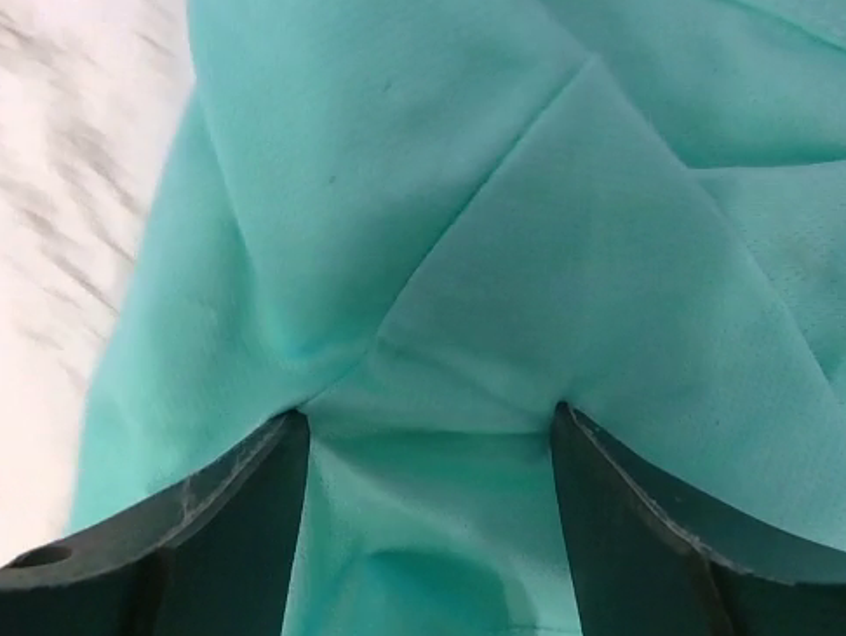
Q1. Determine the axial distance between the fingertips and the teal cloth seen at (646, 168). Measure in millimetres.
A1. 29 millimetres.

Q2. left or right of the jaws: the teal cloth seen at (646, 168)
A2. Right.

